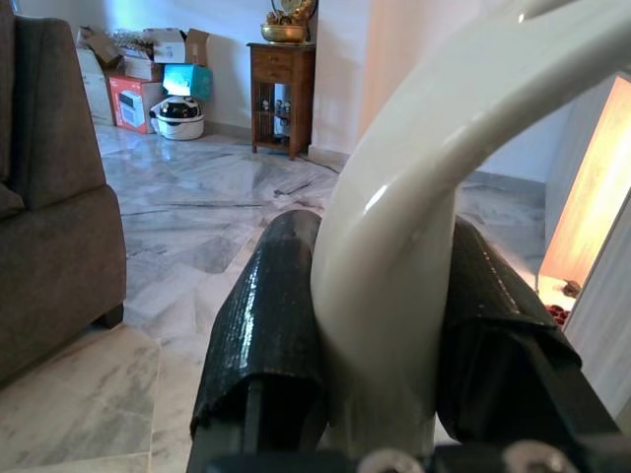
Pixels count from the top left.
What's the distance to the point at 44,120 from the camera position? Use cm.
84.6

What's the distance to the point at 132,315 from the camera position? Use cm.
122.2

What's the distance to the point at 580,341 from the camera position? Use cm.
83.0

